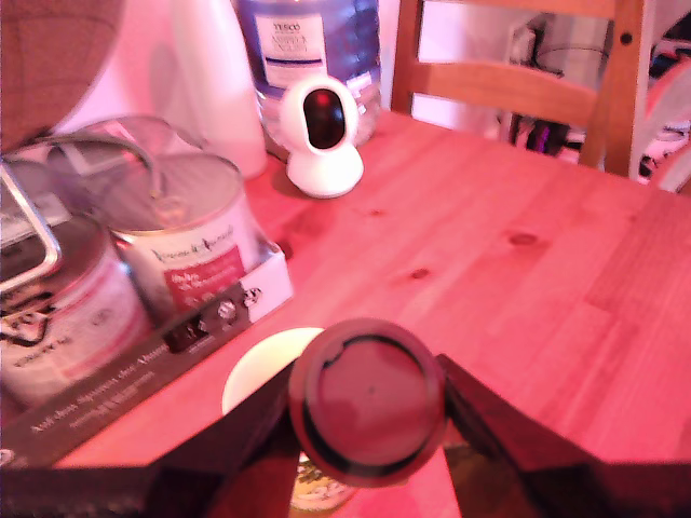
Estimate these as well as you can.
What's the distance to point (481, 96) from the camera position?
I'd estimate 72 cm.
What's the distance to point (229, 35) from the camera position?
I'd estimate 48 cm.
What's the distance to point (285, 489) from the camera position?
I'd estimate 10 cm.
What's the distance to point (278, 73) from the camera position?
I'd estimate 52 cm.
